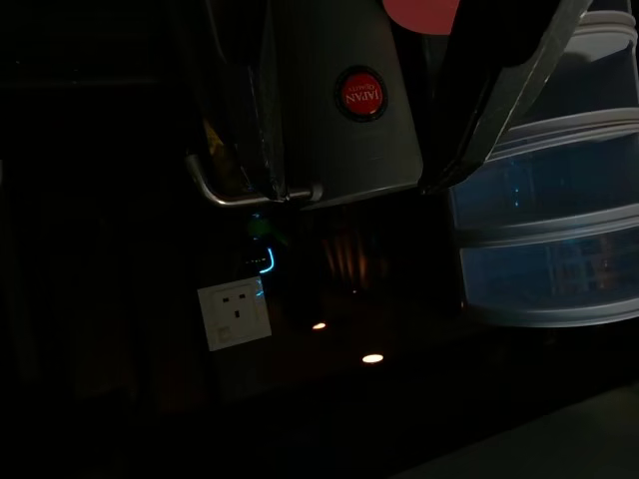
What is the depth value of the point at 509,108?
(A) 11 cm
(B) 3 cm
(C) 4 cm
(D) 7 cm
(D) 7 cm
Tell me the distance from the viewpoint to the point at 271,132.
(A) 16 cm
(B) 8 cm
(B) 8 cm
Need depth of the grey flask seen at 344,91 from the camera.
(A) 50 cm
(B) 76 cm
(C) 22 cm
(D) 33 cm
(D) 33 cm
